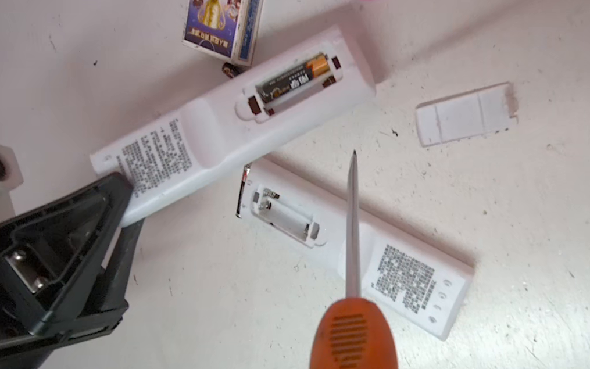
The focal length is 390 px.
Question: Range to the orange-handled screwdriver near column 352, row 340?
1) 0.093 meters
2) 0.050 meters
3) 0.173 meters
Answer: 1

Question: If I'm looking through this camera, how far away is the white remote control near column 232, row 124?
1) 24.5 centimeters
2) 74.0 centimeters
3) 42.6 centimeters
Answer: 1

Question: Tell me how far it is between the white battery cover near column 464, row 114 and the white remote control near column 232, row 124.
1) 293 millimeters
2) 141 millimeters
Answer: 2

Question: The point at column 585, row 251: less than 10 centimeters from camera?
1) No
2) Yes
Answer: 1

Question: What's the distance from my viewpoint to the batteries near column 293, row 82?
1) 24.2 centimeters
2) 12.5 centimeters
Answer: 1

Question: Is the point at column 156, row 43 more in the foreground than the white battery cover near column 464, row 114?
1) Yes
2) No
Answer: 2

